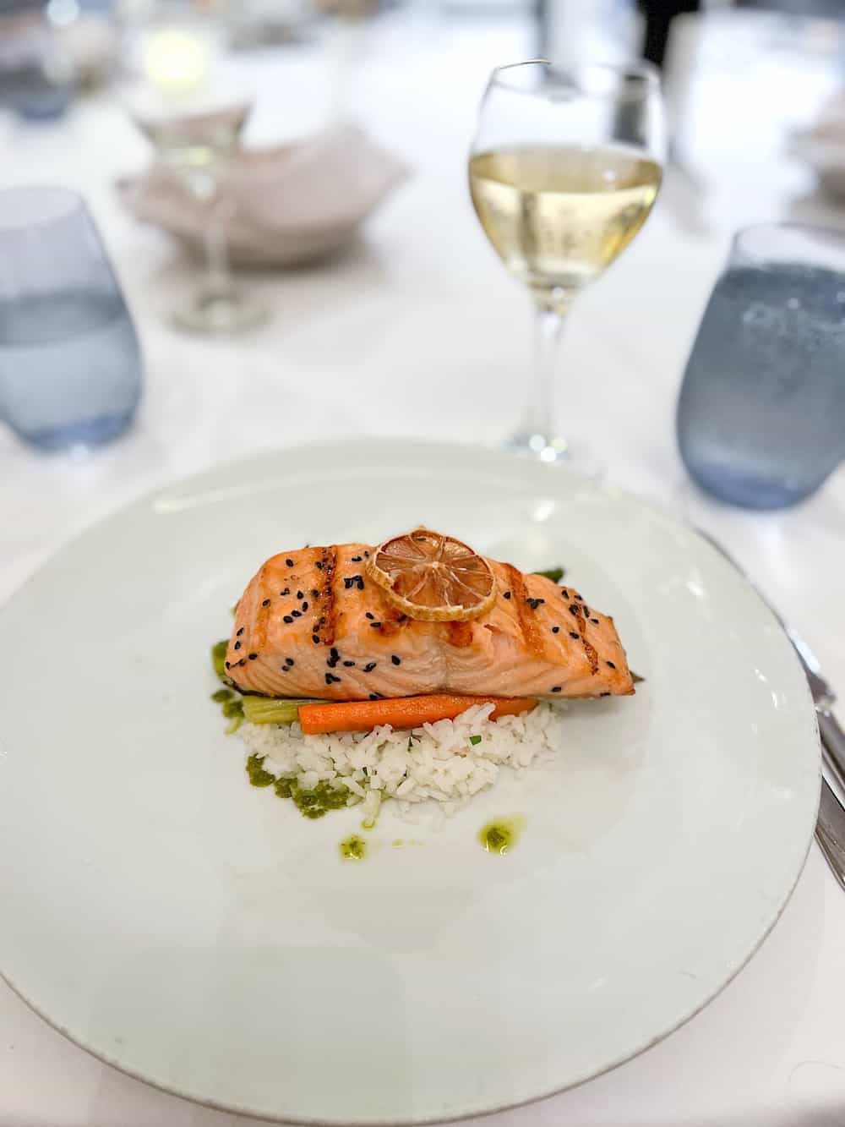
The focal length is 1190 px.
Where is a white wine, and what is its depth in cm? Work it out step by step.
Location: (563, 210)
Opposite edges: (482, 222), (655, 195)
Span in pixels = sqrt((655 - 482)**2 + (222 - 195)**2) = 175 px
Physical span ~ 7.6 cm
Distance from the camera = focal length * physical span / span in pixels = 1190 * 7.6 / 175 = 51.7 cm
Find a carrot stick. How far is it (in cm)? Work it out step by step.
Location: (401, 711)
Opposite edges: (300, 720), (534, 703)
Span in pixels = sqrt((534 - 300)**2 + (720 - 703)**2) = 235 px
Physical span ~ 8.5 cm
Distance from the camera = focal length * physical span / span in pixels = 1190 * 8.5 / 235 = 43.0 cm
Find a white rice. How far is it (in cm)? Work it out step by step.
Location: (411, 755)
Opposite edges: (264, 764), (557, 741)
Span in pixels = sqrt((557 - 264)**2 + (764 - 741)**2) = 294 px
Physical span ~ 10.2 cm
Distance from the camera = focal length * physical span / span in pixels = 1190 * 10.2 / 294 = 41.3 cm
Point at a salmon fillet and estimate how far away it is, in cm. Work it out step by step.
Location: (411, 656)
Opposite edges: (236, 622), (624, 653)
Span in pixels = sqrt((624 - 236)**2 + (653 - 622)**2) = 389 px
Physical span ~ 13.9 cm
Distance from the camera = focal length * physical span / span in pixels = 1190 * 13.9 / 389 = 42.5 cm
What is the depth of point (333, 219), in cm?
70.4
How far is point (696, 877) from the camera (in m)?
0.365
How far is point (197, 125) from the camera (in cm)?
64.2
